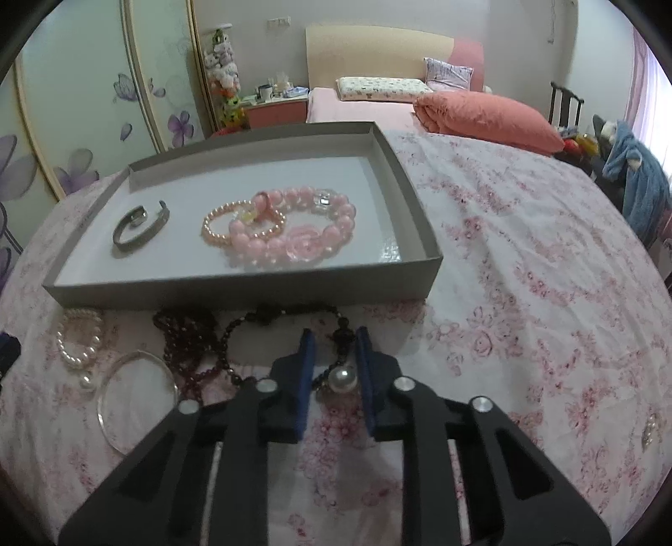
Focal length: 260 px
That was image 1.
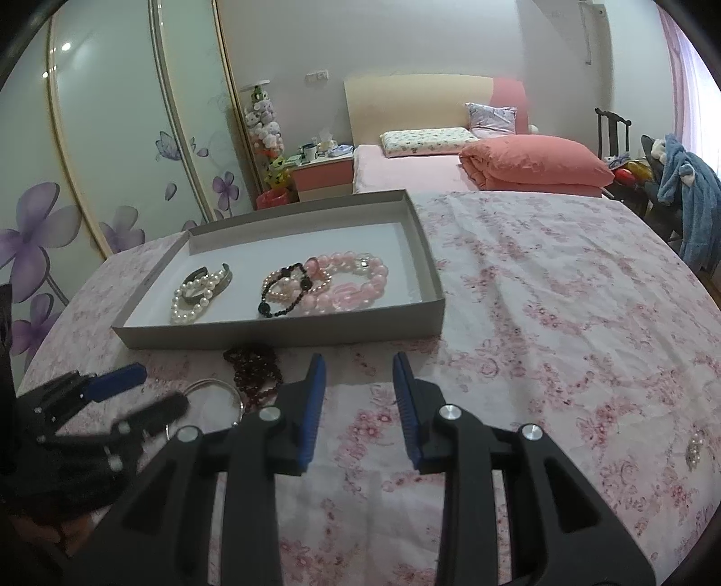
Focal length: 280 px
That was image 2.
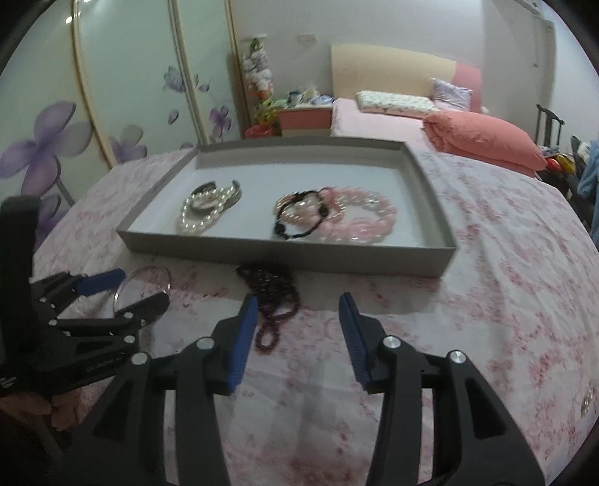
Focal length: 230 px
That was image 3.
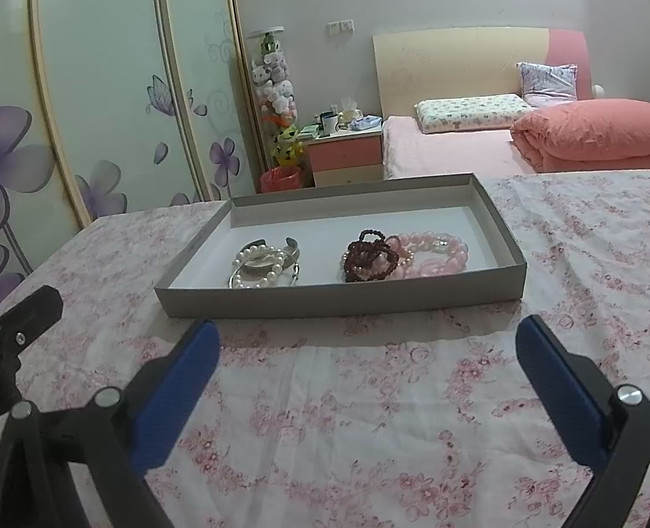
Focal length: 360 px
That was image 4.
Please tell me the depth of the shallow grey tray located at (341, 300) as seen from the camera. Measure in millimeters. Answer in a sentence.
In this image, the depth of the shallow grey tray located at (341, 300) is roughly 281 mm.
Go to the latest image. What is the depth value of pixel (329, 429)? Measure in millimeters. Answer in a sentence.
In camera coordinates, pixel (329, 429) has a depth of 207 mm.
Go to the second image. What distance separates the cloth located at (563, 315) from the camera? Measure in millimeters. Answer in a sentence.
The camera is separated from the cloth located at (563, 315) by 184 mm.
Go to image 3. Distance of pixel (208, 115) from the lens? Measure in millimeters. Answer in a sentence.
Pixel (208, 115) has a depth from the camera of 1447 mm.
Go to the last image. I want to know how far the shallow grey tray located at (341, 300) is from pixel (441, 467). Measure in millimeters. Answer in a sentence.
Measured point to point, the shallow grey tray located at (341, 300) and pixel (441, 467) are 149 mm apart.
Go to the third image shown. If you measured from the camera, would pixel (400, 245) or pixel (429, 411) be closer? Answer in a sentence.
Depth-wise, of pixel (400, 245) and pixel (429, 411), the nearer is pixel (429, 411).
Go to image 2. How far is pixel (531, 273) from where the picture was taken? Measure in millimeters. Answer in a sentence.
The distance from the camera to pixel (531, 273) is 228 mm.
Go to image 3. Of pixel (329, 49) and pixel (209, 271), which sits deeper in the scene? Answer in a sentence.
Between pixel (329, 49) and pixel (209, 271), the one lying at greater depth is pixel (329, 49).
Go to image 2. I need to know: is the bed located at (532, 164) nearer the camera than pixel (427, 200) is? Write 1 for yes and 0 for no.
0
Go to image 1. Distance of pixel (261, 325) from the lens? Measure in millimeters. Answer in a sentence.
The distance from the camera to pixel (261, 325) is 138 mm.
